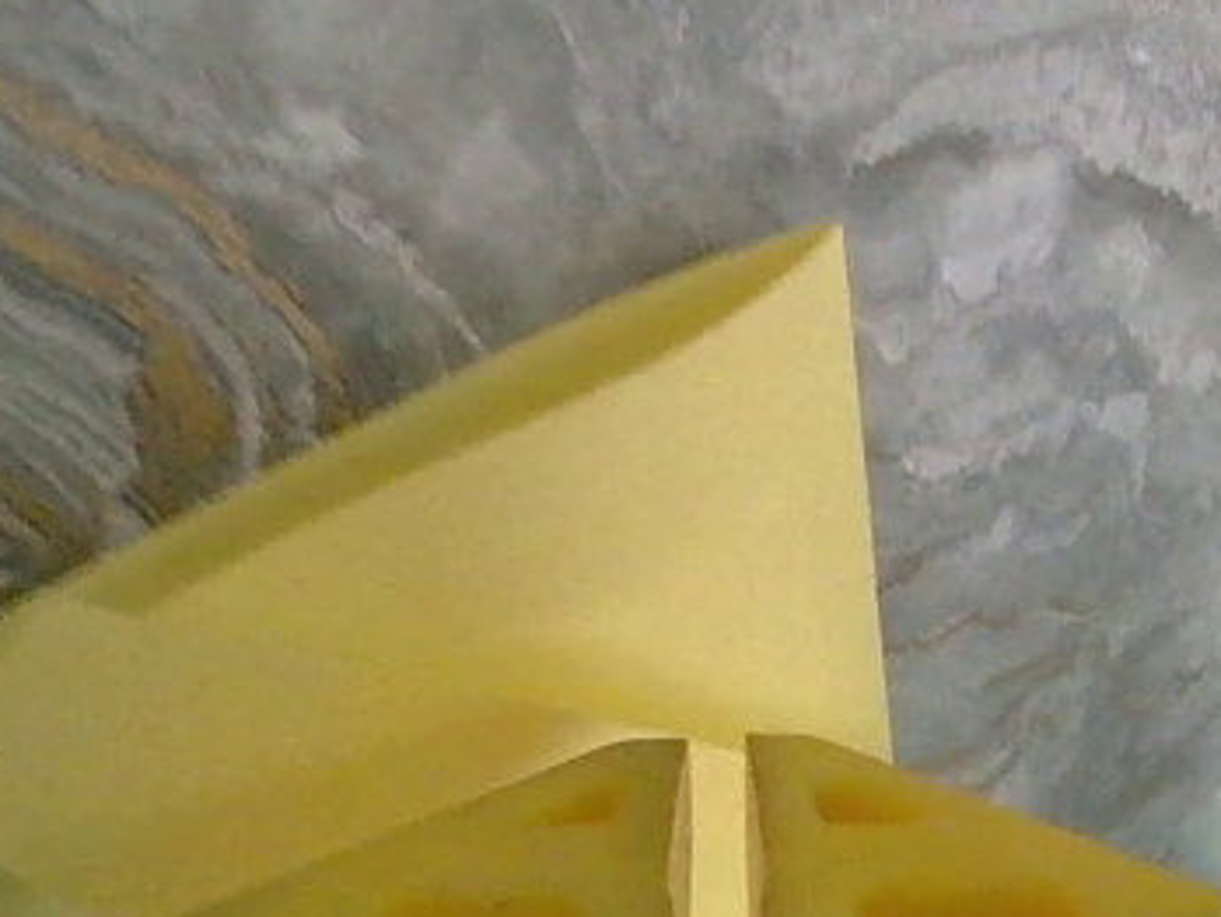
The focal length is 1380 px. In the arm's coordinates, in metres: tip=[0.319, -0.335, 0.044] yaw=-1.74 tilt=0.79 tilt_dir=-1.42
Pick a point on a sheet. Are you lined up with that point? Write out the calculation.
Sheet: pixel (575, 540)
Going straight down, the gripper lands at: (486, 675)
Gap right in the picture ≈ 0.010 m
Gap up in the picture ≈ 0.009 m
Picture right, in the arm's axes = (cos(yaw), sin(yaw)) = (cos(-1.74), sin(-1.74)) = (-0.168, -0.986)
Picture up, in the arm's axes = (-sin(yaw), cos(yaw)) = (0.986, -0.168)
Move = gap right × picture right + gap up × picture up = 0.010 × (-0.168, -0.986) + 0.009 × (0.986, -0.168) = (0.007, -0.011) m
Goal = tip + move = (0.319, -0.335) + (0.007, -0.011) = (0.326, -0.346) m
Length of the move = √(0.007² + (-0.011)²) = 0.013 m
Lined up (within 0.02 m)? 0.013 < 0.02, so yes
